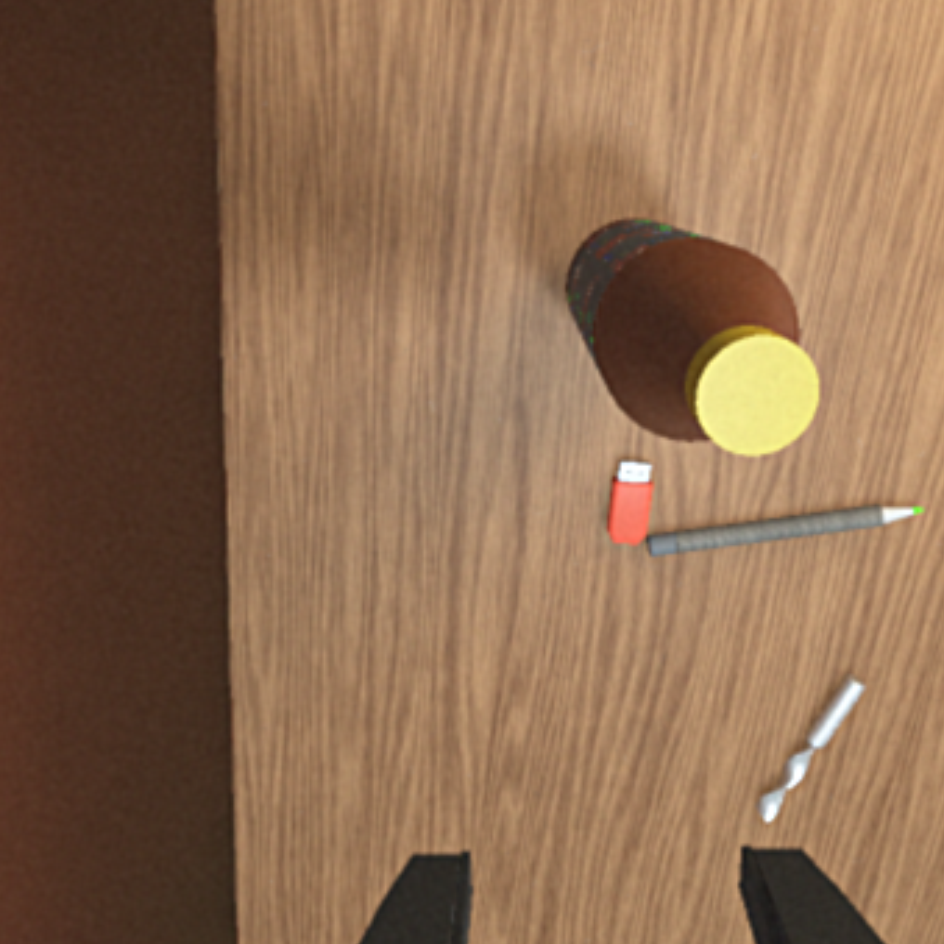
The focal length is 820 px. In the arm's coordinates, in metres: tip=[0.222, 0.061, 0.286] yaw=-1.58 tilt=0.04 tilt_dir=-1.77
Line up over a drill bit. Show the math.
Drill bit: pixel (814, 742)
Spot straight below the gripper: (536, 403)
Error right in the picture ≈ 0.156 m
Error up in the picture ≈ -0.203 m
Picture right, in the arm's axes = (cos(yaw), sin(yaw)) = (cos(-1.58), sin(-1.58)) = (-0.009, -1.000)
Picture up, in the arm's axes = (-sin(yaw), cos(yaw)) = (1.000, -0.009)
Move = error right * picture right + error up * picture up = 0.156 * (-0.009, -1.000) + (-0.203) * (1.000, -0.009) = (-0.204, -0.154) m
Target = tip + move = (0.222, 0.061) + (-0.204, -0.154) = (0.018, -0.093) m
Distance to move = sqrt((-0.204)^2 + (-0.154)^2) = 0.256 m
Already lined up (within 0.02 m)? 0.256 >= 0.02, so no
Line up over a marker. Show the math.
Marker: pixel (775, 530)
Spot straight below the gripper: (536, 403)
Error right in the picture ≈ 0.123 m
Error up in the picture ≈ -0.069 m
Picture right, in the arm's axes = (cos(yaw), sin(yaw)) = (cos(-1.58), sin(-1.58)) = (-0.009, -1.000)
Picture up, in the arm's axes = (-sin(yaw), cos(yaw)) = (1.000, -0.009)
Move = error right * picture right + error up * picture up = 0.123 * (-0.009, -1.000) + (-0.069) * (1.000, -0.009) = (-0.070, -0.122) m
Target = tip + move = (0.222, 0.061) + (-0.070, -0.122) = (0.152, -0.061) m
Distance to move = sqrt((-0.070)^2 + (-0.122)^2) = 0.141 m
Already lined up (within 0.02 m)? 0.141 >= 0.02, so no
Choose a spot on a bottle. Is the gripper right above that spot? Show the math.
Bottle: pixel (669, 327)
Spot straight below the gripper: (536, 403)
Error right in the picture ≈ 0.031 m
Error up in the picture ≈ 0.068 m
Picture right, in the arm's axes = (cos(yaw), sin(yaw)) = (cos(-1.58), sin(-1.58)) = (-0.009, -1.000)
Picture up, in the arm's axes = (-sin(yaw), cos(yaw)) = (1.000, -0.009)
Move = error right * picture right + error up * picture up = 0.031 * (-0.009, -1.000) + 0.068 * (1.000, -0.009) = (0.068, -0.032) m
Target = tip + move = (0.222, 0.061) + (0.068, -0.032) = (0.290, 0.029) m
Distance to move = sqrt(0.068^2 + (-0.032)^2) = 0.075 m
Lined up (within 0.02 m)? 0.075 >= 0.02, so no
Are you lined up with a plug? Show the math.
Plug: pixel (630, 502)
Spot straight below the gripper: (536, 403)
Error right in the picture ≈ 0.046 m
Error up in the picture ≈ -0.051 m
Picture right, in the arm's axes = (cos(yaw), sin(yaw)) = (cos(-1.58), sin(-1.58)) = (-0.009, -1.000)
Picture up, in the arm's axes = (-sin(yaw), cos(yaw)) = (1.000, -0.009)
Move = error right * picture right + error up * picture up = 0.046 * (-0.009, -1.000) + (-0.051) * (1.000, -0.009) = (-0.051, -0.046) m
Target = tip + move = (0.222, 0.061) + (-0.051, -0.046) = (0.171, 0.015) m
Distance to move = sqrt((-0.051)^2 + (-0.046)^2) = 0.069 m
Lined up (within 0.02 m)? 0.069 >= 0.02, so no
